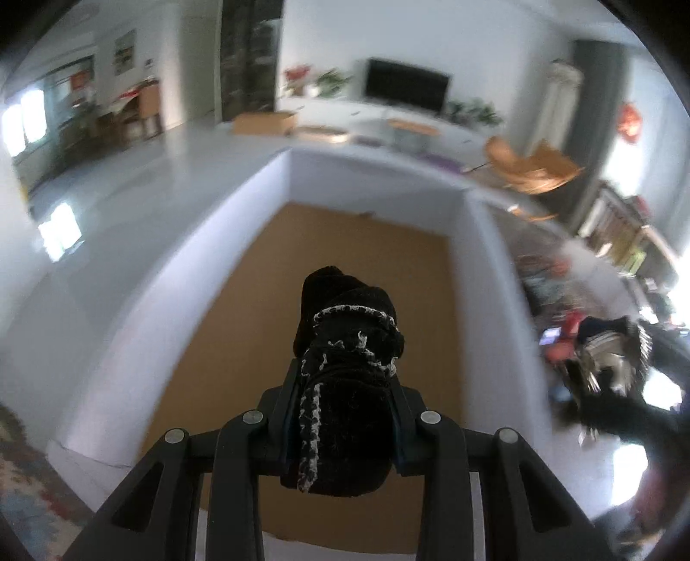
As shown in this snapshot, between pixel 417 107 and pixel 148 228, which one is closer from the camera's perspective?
pixel 148 228

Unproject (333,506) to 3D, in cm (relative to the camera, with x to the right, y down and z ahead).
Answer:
(-0.4, 16.5, 16.4)

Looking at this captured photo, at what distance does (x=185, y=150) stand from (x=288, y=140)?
1.089 metres

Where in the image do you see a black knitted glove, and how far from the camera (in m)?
[345,327], 0.101 m

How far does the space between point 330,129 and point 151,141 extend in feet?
7.930

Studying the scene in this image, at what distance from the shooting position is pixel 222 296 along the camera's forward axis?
0.972ft

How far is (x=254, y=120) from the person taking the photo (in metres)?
2.202

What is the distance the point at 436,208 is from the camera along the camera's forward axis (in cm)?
39.8

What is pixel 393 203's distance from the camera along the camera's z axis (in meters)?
0.412

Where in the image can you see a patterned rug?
(26,496)

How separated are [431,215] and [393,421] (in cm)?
40.2

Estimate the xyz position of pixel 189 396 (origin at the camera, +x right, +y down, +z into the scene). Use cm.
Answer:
(-14.1, 9.3, 21.3)

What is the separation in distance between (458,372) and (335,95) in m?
3.067

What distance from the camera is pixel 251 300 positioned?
29.8 centimetres

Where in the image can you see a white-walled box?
(487, 276)

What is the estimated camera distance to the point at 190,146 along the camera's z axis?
216.5cm

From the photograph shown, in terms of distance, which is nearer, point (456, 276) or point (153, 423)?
point (153, 423)

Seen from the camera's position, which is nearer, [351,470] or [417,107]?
[351,470]

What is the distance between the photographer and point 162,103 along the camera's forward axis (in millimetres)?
2223

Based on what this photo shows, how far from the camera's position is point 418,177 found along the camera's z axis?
371 millimetres
